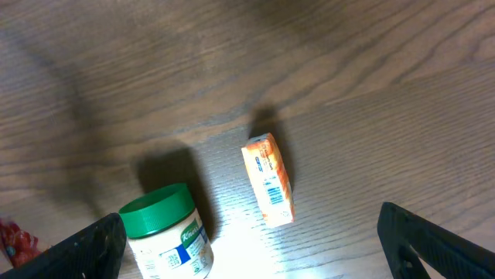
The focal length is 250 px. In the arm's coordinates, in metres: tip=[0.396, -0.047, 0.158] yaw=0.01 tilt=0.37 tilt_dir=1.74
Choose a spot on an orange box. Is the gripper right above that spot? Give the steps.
Orange box: at (267, 173)
Spot straight below the gripper: (254, 171)
Error right in the picture ≈ 0.010 m
Error up in the picture ≈ -0.002 m
Picture right, in the arm's axes = (cos(yaw), sin(yaw)) = (cos(0.01), sin(0.01)) = (1.000, 0.010)
Picture up, in the arm's axes = (-sin(yaw), cos(yaw)) = (-0.010, 1.000)
Move = error right × picture right + error up × picture up = 0.010 × (1.000, 0.010) + (-0.002) × (-0.010, 1.000) = (0.010, -0.002) m
New position = tip + move = (0.396, -0.047) + (0.010, -0.002) = (0.406, -0.049) m
Length of the move = √(0.010² + (-0.002)²) = 0.010 m
Lined up (within 0.02 m)? 0.010 < 0.02, so yes
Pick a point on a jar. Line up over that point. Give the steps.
Jar: at (168, 242)
Spot straight below the gripper: (254, 171)
Error right in the picture ≈ -0.071 m
Error up in the picture ≈ -0.060 m
Picture right, in the arm's axes = (cos(yaw), sin(yaw)) = (cos(0.01), sin(0.01)) = (1.000, 0.010)
Picture up, in the arm's axes = (-sin(yaw), cos(yaw)) = (-0.010, 1.000)
Move = error right × picture right + error up × picture up = -0.071 × (1.000, 0.010) + (-0.060) × (-0.010, 1.000) = (-0.070, -0.061) m
New position = tip + move = (0.396, -0.047) + (-0.070, -0.061) = (0.326, -0.108) m
Length of the move = √((-0.070)² + (-0.061)²) = 0.093 m
Lined up to begin with (within 0.02 m)? 0.093 ≥ 0.02, so no
